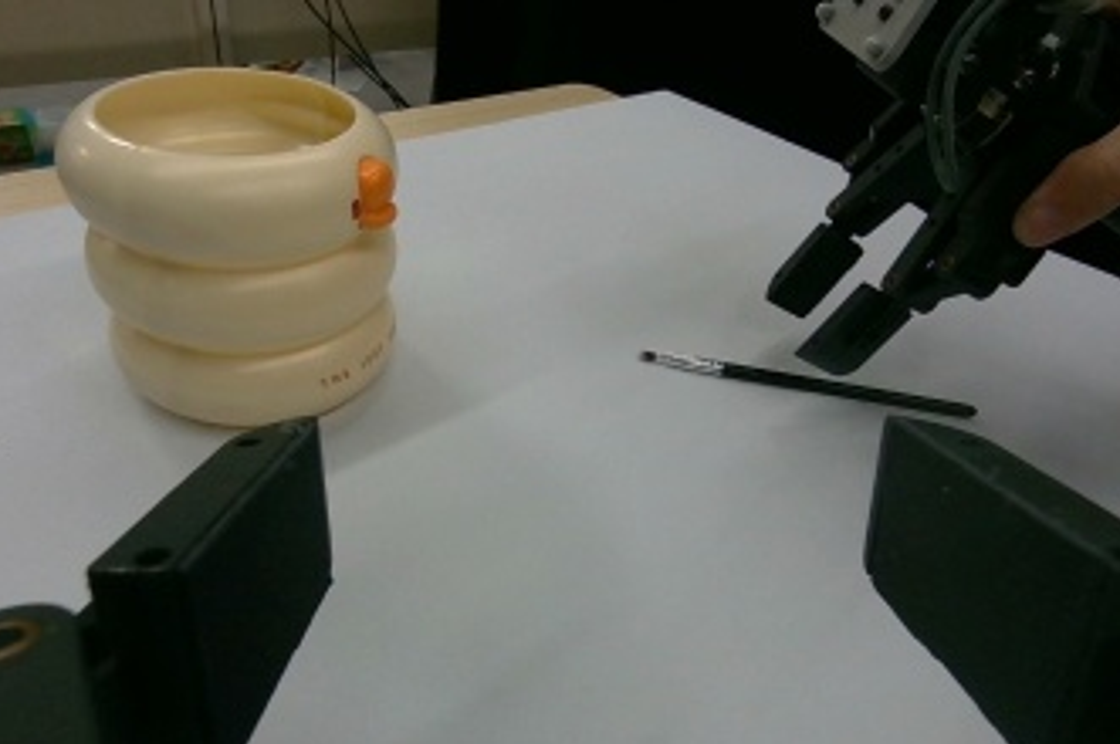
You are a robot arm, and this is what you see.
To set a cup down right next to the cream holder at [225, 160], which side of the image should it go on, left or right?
Left.
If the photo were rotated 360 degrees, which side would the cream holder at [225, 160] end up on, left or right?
Left.
